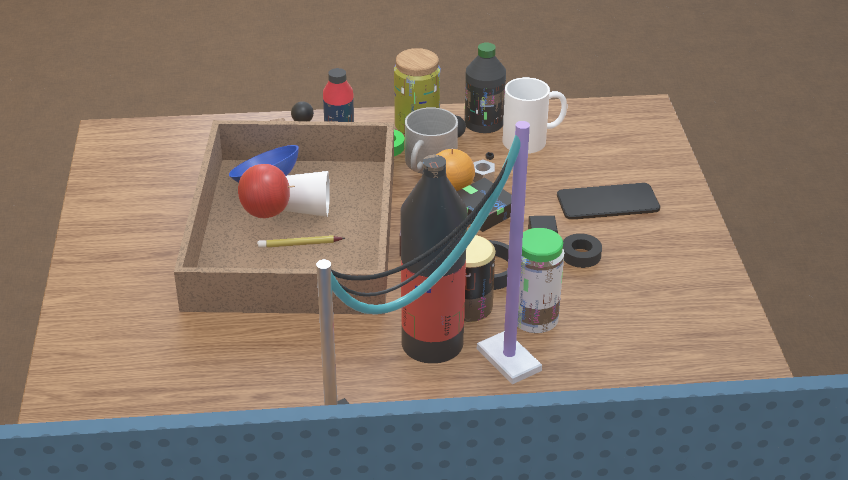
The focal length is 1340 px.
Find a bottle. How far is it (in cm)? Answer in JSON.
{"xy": [338, 98], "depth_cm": 226.7}
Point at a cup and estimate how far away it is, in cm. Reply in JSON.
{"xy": [309, 193], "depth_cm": 209.4}
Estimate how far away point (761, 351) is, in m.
1.897
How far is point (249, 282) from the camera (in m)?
1.923
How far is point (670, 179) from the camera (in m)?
2.231
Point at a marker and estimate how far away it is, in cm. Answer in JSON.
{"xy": [298, 241], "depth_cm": 207.3}
